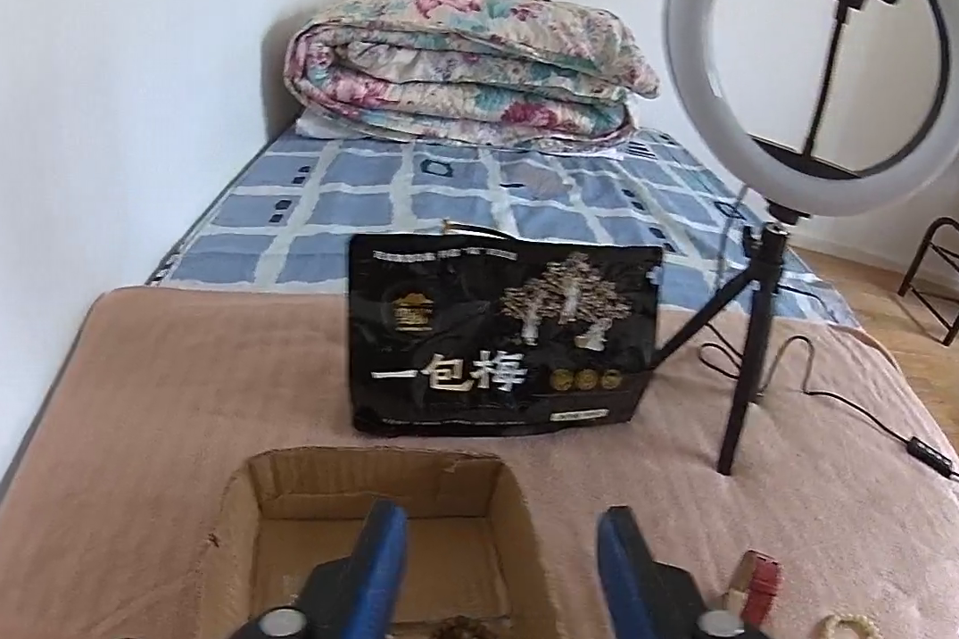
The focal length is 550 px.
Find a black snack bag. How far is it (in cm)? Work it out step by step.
Location: (501, 342)
Edges: (349, 334), (654, 334)
Apparent size = 654 - 349 = 305 px
Real size ≈ 23.2 cm
Depth = focal length · real size / apparent size = 550 · 23.2 / 305 = 41.8 cm
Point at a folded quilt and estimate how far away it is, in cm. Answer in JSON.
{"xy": [467, 67], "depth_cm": 94.7}
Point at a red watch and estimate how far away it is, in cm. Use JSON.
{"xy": [757, 584], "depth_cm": 29.5}
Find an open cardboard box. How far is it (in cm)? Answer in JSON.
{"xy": [237, 522], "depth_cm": 29.0}
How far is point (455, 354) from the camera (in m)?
0.398
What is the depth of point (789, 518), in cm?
40.3
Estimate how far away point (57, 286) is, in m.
0.384
